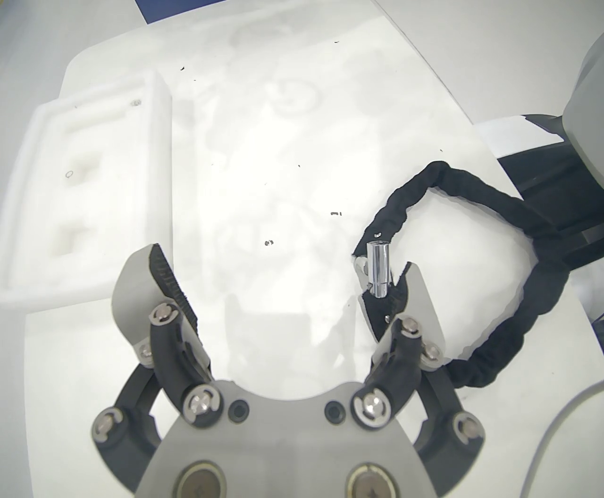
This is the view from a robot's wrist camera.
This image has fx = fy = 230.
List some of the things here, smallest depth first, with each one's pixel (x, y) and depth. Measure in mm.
black chain bike lock: [530, 297]; 193 mm
white foam tray: [89, 187]; 255 mm

